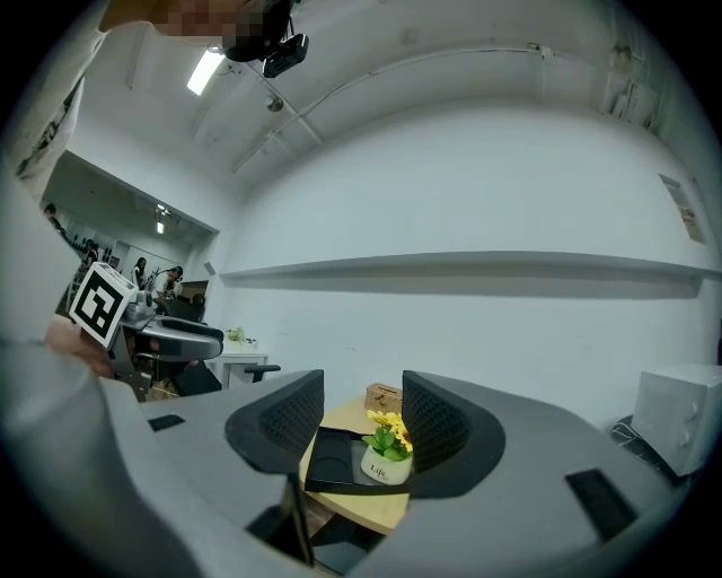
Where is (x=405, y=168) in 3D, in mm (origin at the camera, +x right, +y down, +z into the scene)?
(282, -753, 954)

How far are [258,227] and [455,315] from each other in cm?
207.7

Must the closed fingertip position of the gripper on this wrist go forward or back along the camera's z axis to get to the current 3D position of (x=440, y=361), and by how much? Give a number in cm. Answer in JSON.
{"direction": "forward", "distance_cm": 61.9}

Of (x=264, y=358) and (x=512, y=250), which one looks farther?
(x=264, y=358)

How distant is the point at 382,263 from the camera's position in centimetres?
93.8

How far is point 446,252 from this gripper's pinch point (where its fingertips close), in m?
0.730

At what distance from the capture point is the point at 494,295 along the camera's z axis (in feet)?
2.239

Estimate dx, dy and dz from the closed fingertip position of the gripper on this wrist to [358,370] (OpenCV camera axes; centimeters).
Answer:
(-1.3, 42.8, 80.1)

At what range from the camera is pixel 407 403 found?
9.9 centimetres

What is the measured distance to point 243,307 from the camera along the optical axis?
1.719 meters

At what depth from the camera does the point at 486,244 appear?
619mm

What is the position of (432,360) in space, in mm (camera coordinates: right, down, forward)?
(339, 358, 745)

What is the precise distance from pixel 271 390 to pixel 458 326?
839 mm

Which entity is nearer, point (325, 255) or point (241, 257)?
point (325, 255)

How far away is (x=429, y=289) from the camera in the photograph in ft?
2.767

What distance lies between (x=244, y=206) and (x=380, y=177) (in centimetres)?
259.1

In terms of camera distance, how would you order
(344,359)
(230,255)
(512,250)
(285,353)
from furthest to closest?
(230,255), (285,353), (344,359), (512,250)

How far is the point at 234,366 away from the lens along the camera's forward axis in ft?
5.008

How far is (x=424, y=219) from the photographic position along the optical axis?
0.793m

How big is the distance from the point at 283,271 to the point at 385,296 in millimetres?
949

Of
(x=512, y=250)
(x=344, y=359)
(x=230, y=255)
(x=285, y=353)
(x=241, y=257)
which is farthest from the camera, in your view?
(x=230, y=255)

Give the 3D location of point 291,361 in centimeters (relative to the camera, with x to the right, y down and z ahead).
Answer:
(-52.2, 56.6, 116.0)

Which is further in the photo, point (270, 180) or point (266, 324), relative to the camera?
point (270, 180)

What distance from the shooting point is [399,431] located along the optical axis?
1.036ft

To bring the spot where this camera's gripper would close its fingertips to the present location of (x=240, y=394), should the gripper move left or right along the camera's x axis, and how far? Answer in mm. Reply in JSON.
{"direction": "left", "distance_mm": 47}

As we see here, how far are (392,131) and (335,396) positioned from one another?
2.057m

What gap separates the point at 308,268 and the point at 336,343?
579 millimetres
